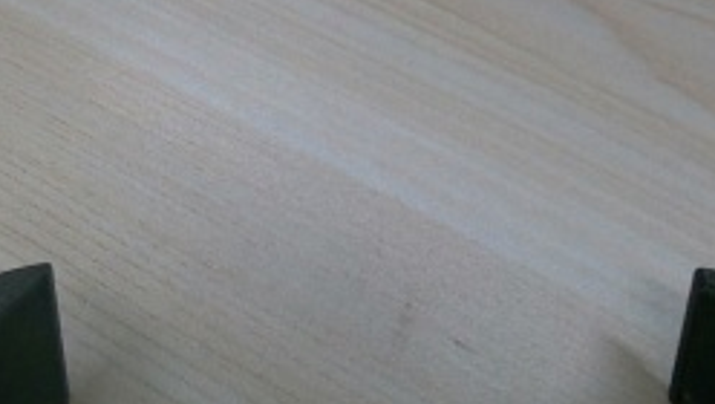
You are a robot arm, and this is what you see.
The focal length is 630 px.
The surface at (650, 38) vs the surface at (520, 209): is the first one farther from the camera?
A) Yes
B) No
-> A)
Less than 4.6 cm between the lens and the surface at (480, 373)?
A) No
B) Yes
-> A)
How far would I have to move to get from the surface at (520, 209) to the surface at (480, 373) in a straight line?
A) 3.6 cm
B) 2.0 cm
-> A)
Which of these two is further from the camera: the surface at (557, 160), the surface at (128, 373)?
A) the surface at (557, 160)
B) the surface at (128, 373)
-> A)
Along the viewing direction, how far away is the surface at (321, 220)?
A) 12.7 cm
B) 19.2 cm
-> A)
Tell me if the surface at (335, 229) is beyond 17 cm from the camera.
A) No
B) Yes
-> A)
